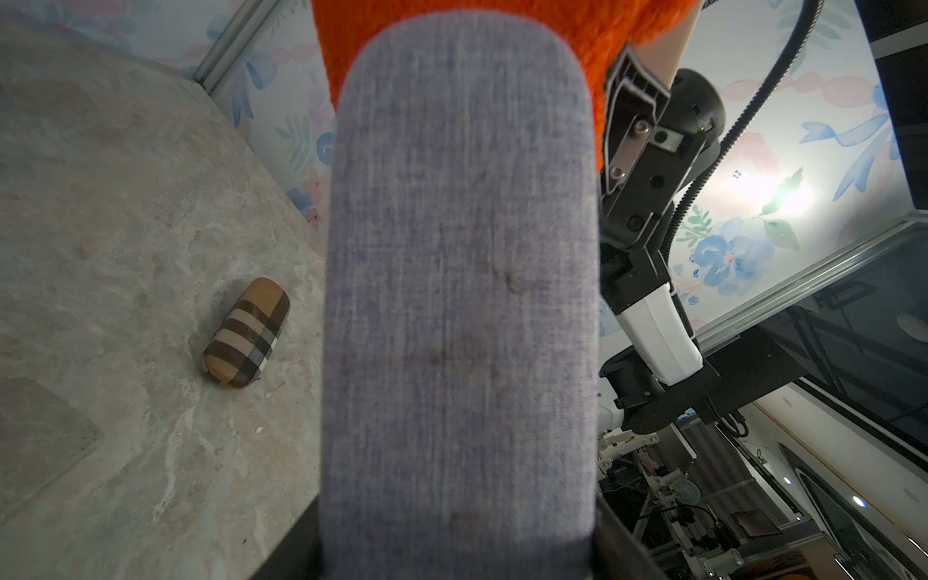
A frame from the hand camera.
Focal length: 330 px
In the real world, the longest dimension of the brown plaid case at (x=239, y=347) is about 143 mm.
